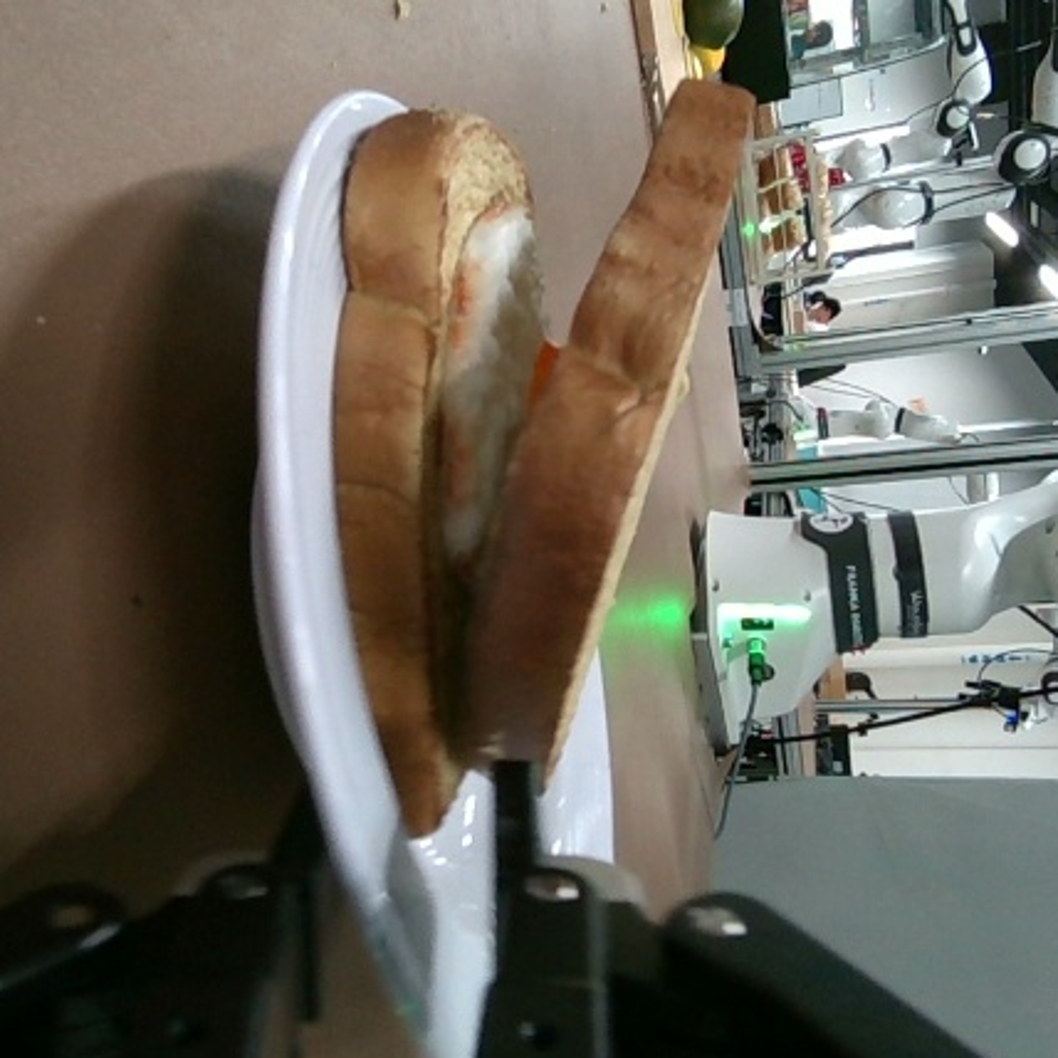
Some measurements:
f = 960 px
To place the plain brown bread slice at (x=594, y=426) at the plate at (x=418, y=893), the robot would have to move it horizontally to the left in the image.
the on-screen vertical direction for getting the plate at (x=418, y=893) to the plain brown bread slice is up
